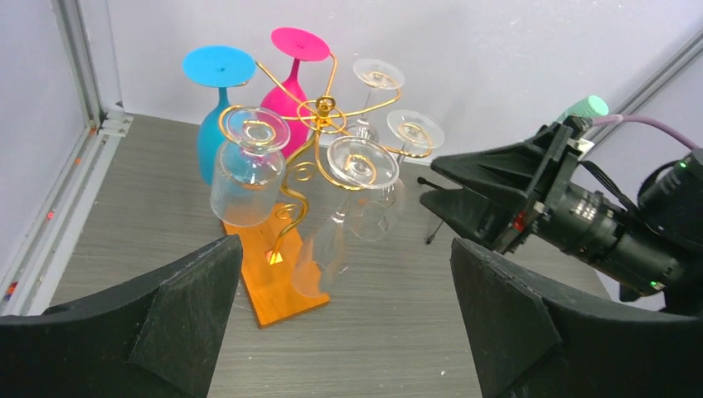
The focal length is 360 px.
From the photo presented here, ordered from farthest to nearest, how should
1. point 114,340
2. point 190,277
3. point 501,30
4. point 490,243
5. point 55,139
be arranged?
1. point 501,30
2. point 55,139
3. point 490,243
4. point 190,277
5. point 114,340

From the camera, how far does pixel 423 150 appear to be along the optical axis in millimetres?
394

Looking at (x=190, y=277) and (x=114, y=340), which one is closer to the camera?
(x=114, y=340)

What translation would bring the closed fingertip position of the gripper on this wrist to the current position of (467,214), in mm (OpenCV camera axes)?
(113, -5, 188)

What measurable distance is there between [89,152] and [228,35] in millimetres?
344

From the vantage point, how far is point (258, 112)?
0.332 m

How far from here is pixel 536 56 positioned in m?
0.764

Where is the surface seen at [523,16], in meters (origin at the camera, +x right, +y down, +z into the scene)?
(0.337, -0.359, 0.695)

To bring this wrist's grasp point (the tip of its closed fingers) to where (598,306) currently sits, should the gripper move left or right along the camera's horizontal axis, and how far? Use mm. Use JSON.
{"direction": "right", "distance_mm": 58}

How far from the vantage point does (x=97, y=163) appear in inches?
25.32

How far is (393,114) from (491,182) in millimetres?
160

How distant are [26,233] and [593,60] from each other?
3.719ft

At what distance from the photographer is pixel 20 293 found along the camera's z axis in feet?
1.625

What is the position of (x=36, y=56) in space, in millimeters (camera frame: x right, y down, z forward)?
(-471, -214, 529)

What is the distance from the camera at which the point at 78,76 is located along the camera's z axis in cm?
65.5

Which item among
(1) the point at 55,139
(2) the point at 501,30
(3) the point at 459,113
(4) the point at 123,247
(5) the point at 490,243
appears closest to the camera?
(5) the point at 490,243

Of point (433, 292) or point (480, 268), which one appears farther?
point (433, 292)

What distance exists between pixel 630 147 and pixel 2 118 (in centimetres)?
123.5

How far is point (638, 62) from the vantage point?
803mm

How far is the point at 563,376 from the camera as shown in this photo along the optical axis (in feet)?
0.235

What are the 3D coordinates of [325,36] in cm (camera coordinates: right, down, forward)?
(-5.0, -31.2, 68.3)

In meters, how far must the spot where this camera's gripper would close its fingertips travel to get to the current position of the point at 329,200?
0.611

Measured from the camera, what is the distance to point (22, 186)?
1.762 feet

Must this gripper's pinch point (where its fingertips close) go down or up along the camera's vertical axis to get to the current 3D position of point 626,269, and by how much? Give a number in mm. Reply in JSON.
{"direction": "down", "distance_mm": 37}

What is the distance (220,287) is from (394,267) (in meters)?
0.599

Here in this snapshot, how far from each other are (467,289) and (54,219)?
0.692 metres

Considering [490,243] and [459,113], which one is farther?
[459,113]
